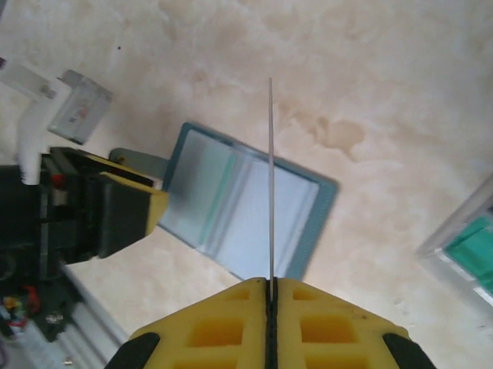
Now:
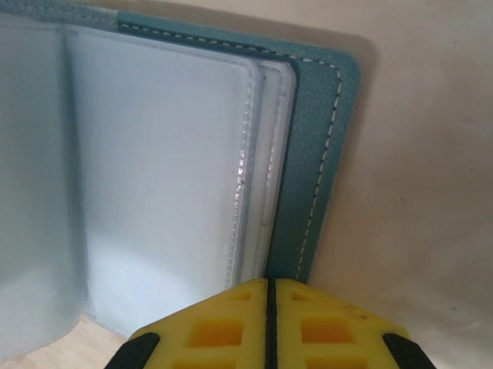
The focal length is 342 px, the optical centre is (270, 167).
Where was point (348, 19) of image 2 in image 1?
[337, 178]
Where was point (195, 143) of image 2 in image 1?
[286, 201]
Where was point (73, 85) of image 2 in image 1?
[250, 174]
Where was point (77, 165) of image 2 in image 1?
[239, 199]
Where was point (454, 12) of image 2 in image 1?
[363, 183]
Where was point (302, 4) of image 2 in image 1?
[326, 171]
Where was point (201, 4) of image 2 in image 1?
[299, 163]
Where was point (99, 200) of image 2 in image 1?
[242, 213]
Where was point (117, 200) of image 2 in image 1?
[250, 214]
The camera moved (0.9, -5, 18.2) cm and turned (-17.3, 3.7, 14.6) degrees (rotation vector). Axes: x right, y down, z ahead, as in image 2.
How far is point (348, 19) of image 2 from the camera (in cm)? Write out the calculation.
In image 1: (337, 178)
Lens distortion: small
With the camera's turn undone = (337, 178) rotated by (17.3, -3.7, -14.6) degrees = (304, 59)
Disparity in x = 304 - 348 = -44 px
Pixels from centre = 304 - 270 = 34 px
Depth = (focal length · move right - pixels from centre · move ahead) / disparity = (342 · 0.9 - 34 · 18.2) / (-44) = (307.8 - 618.8) / (-44) = -311 / (-44) = 7.1 cm
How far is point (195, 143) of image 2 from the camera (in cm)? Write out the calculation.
In image 1: (286, 201)
Lens distortion: small
With the camera's turn undone = (286, 201) rotated by (17.3, -3.7, -14.6) degrees = (259, 95)
Disparity in x = 259 - 195 = 64 px
Pixels from centre = 259 - 270 = -11 px
Depth = (focal length · move right - pixels from centre · move ahead) / disparity = (342 · 0.9 - (-11) · 18.2) / 64 = (307.8 - (-200.2)) / 64 = 508 / 64 = 7.9 cm
